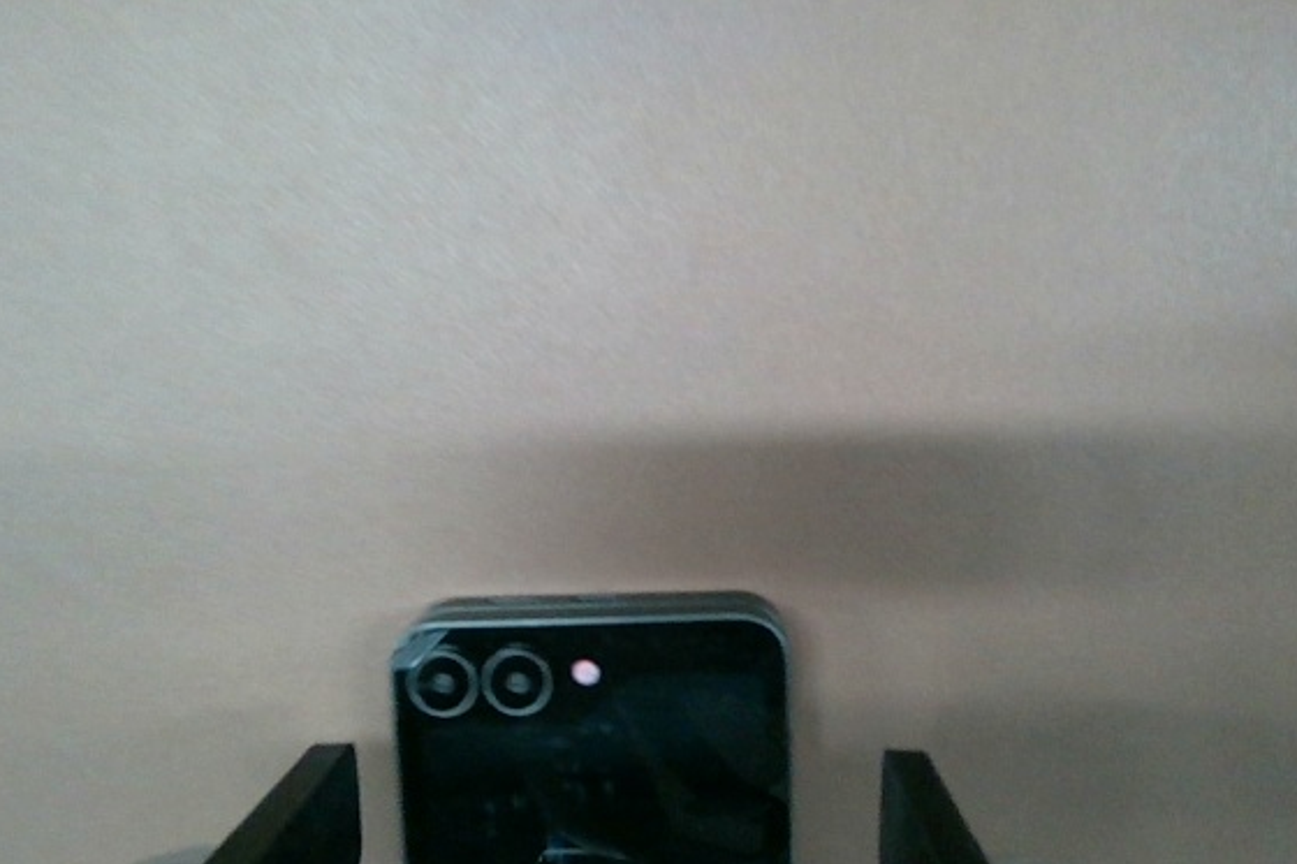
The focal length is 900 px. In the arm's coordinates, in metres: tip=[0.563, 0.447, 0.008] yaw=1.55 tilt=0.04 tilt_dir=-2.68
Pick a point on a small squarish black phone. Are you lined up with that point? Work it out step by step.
Small squarish black phone: at (594, 802)
Where the gripper would land: (627, 772)
Gap right in the image ~ -0.006 m
Gap up in the image ~ -0.005 m
Image right, in the arm's axes = (cos(yaw), sin(yaw)) = (cos(1.55), sin(1.55)) = (0.021, 1.000)
Image up, in the arm's axes = (-sin(yaw), cos(yaw)) = (-1.000, 0.021)
Move = gap right * image right + gap up * image up = -0.006 * (0.021, 1.000) + (-0.005) * (-1.000, 0.021) = (0.005, -0.006) m
New position = tip + move = (0.563, 0.447) + (0.005, -0.006) = (0.568, 0.441) m
Distance to move = sqrt(0.005**2 + (-0.006)**2) = 0.008 m
Lined up (within 0.02 m)? 0.008 < 0.02, so yes
